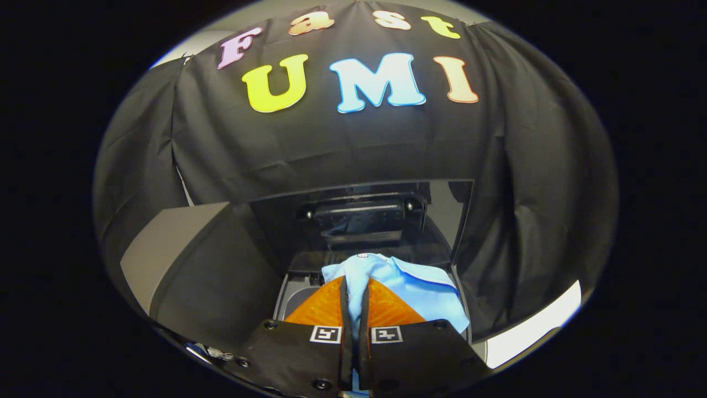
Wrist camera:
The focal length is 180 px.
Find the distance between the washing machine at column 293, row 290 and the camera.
33.0 cm
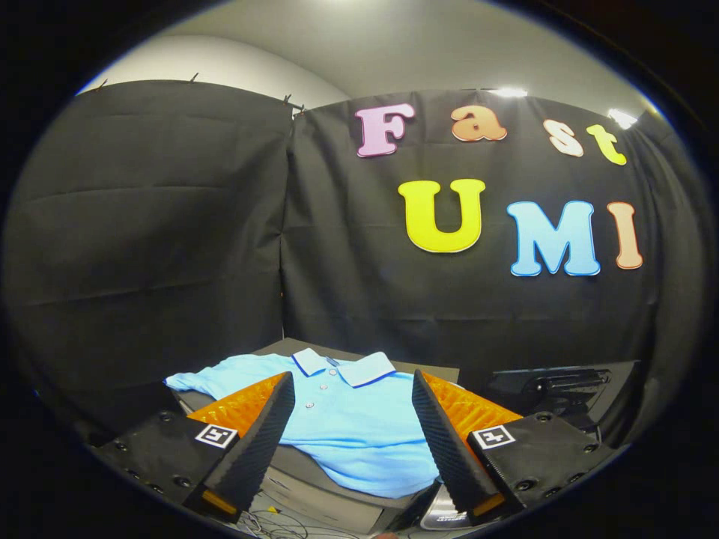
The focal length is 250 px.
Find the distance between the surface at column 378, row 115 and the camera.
88.7 cm
